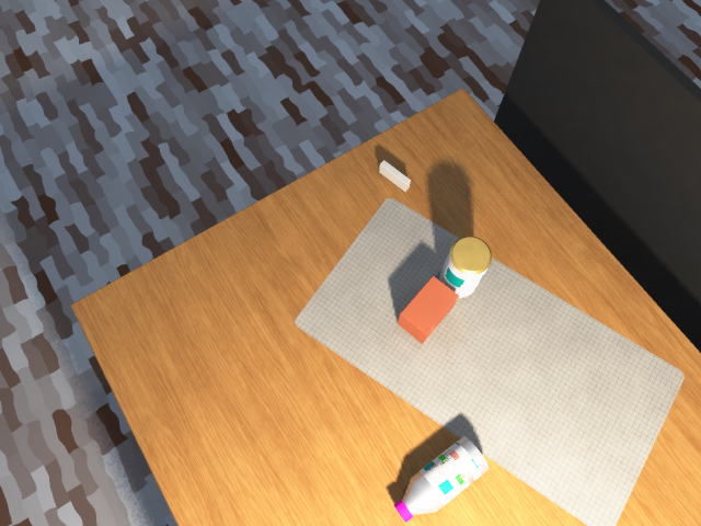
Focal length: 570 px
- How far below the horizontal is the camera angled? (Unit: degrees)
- about 68°
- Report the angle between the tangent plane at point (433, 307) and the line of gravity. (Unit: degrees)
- about 90°
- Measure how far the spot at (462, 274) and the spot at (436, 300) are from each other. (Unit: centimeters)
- about 6.6 cm
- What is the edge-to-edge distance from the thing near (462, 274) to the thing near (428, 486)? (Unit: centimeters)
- about 23.3 cm
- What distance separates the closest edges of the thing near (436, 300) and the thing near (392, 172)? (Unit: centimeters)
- about 19.4 cm
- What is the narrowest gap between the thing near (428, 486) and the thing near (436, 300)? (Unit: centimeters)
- about 16.1 cm
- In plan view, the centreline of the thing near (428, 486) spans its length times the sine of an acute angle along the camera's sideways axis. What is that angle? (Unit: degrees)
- about 54°
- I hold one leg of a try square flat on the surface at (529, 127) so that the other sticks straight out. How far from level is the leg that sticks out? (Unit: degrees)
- about 0°
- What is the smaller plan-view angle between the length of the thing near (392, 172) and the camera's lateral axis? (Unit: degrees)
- about 42°
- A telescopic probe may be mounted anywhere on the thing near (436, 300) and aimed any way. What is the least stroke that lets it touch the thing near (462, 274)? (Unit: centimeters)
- about 1.1 cm
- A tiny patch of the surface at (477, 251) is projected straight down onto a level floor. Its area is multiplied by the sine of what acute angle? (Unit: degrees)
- about 90°
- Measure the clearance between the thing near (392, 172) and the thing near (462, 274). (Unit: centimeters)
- about 16.5 cm
